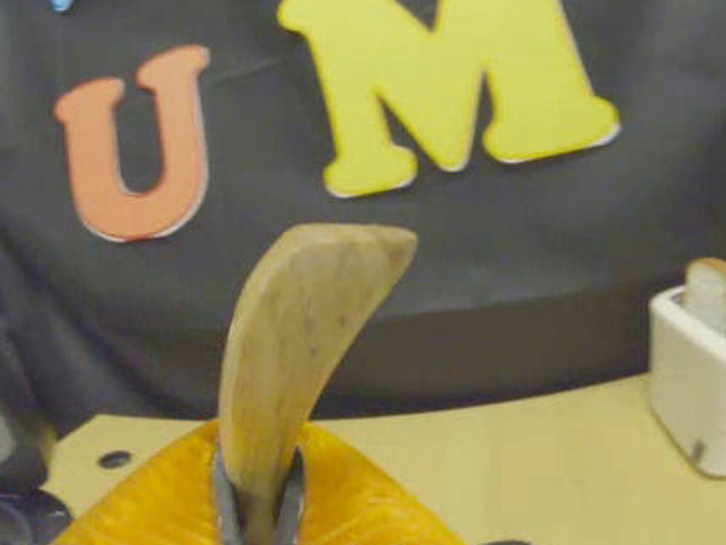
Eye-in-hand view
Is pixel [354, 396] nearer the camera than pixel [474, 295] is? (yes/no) No.
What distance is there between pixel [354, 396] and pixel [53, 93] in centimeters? Approx. 77.4 centimeters.
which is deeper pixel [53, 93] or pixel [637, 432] Pixel [53, 93].
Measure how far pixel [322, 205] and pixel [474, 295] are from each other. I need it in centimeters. Approx. 22.5 centimeters.
